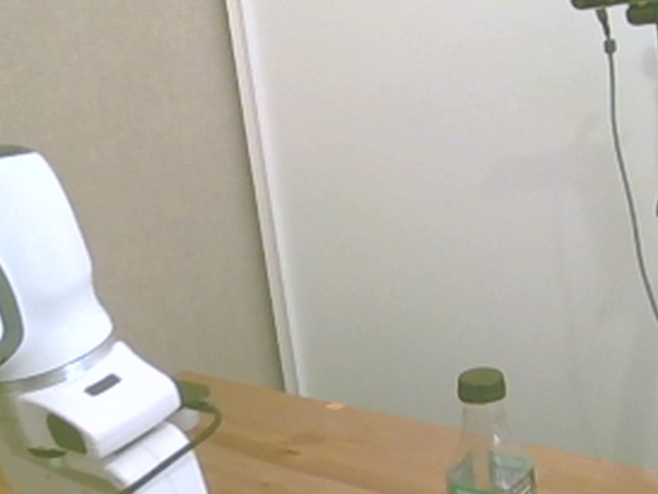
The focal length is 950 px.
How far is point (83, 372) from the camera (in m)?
0.572
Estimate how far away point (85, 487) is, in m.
0.605
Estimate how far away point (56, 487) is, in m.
0.636
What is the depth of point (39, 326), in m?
0.555
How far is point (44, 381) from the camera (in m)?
0.563
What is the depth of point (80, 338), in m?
0.571
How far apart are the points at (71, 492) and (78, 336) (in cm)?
12.0
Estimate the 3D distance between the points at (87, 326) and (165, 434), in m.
0.081
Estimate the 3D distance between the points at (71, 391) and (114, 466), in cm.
5.3
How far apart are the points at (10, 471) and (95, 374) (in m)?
0.158
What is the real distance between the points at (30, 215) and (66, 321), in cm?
6.7
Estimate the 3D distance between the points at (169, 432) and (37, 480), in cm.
14.5
